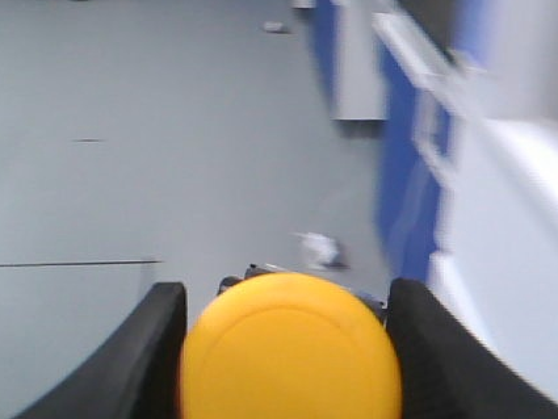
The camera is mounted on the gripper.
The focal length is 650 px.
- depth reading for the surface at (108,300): 1.6 m.
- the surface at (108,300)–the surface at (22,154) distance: 0.9 m.
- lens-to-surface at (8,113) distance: 2.5 m.
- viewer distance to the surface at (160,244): 1.8 m.
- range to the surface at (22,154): 2.2 m.
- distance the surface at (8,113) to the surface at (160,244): 1.1 m.
